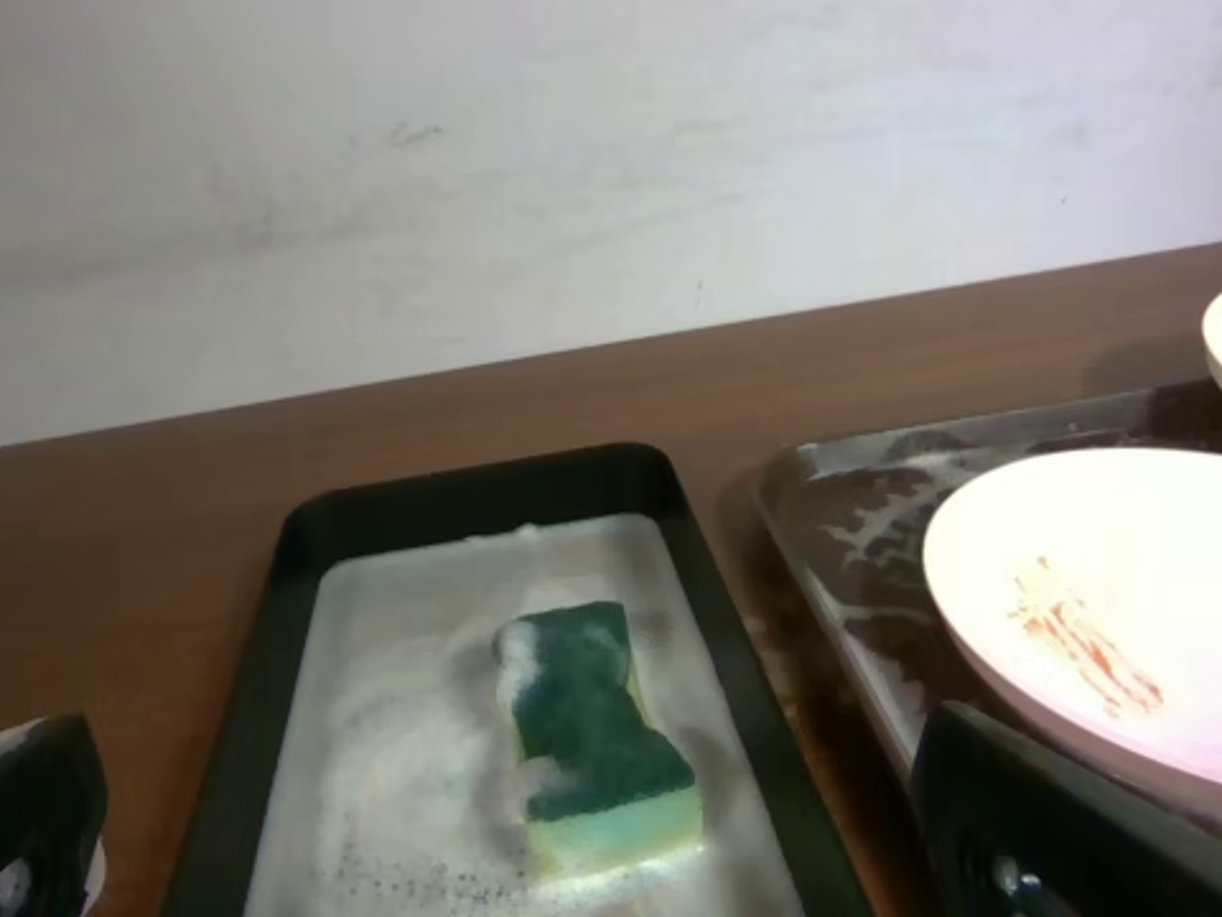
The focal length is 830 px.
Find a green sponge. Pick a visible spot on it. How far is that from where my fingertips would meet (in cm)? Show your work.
Where the fingertips would meet: pixel (507, 753), depth ≈ 9.5 cm
Green sponge: pixel (617, 811), depth ≈ 24.5 cm
Ahead = object depth − fingertip depth = 24.5 − 9.5 = 15.0 cm
Right of the fingertips ≈ 3.1 cm
Down from the fingertips ≈ 7.0 cm
Straight-line distance = √(ahead² + right² + down²) = √(15.0² + 3.1² + 7.0²) = 16.8 cm
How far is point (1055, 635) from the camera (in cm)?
30.8
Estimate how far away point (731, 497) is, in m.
0.43
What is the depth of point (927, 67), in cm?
54.0
